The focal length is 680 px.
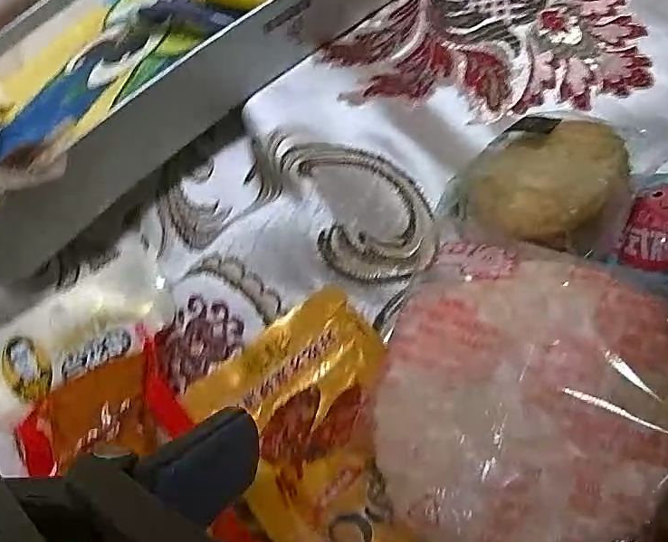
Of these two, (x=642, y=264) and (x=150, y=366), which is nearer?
(x=642, y=264)

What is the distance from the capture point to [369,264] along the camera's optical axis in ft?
0.704

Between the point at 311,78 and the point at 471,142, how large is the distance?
3.06 inches

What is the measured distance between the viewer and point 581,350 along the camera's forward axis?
0.138 m

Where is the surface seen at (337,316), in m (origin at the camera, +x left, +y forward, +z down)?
(-0.001, 0.210, 0.014)

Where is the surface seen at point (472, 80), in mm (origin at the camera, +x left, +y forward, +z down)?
(-55, 264, -78)

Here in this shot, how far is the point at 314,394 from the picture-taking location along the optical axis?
0.197 meters

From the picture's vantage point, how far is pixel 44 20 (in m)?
0.447

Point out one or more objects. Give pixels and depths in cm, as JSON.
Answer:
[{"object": "round pink-wrapped cake", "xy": [541, 404], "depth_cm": 13.6}, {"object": "gold packet", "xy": [306, 424], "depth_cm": 19.1}, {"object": "grey tray", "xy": [286, 25], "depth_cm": 27.7}, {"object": "patterned bedspread", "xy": [558, 25], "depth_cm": 26.4}]

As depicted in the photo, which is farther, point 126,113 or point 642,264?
point 126,113

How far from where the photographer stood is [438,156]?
24.4 cm

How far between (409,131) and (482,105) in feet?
0.109

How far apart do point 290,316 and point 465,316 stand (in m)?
0.077

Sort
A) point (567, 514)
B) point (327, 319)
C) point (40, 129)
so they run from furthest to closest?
point (40, 129) → point (327, 319) → point (567, 514)

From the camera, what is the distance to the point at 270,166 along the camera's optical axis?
0.265 meters

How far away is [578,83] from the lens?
254 mm

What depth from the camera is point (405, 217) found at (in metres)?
0.229

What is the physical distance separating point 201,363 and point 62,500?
5.12 inches
